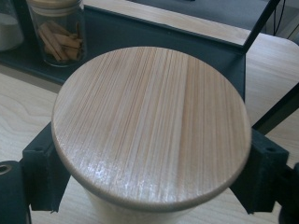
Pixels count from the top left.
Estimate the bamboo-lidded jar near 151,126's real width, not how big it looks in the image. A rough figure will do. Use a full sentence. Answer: The bamboo-lidded jar near 151,126 measures 7 centimeters across.
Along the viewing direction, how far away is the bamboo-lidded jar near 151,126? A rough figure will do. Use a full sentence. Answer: The camera is separated from the bamboo-lidded jar near 151,126 by 7 centimeters.
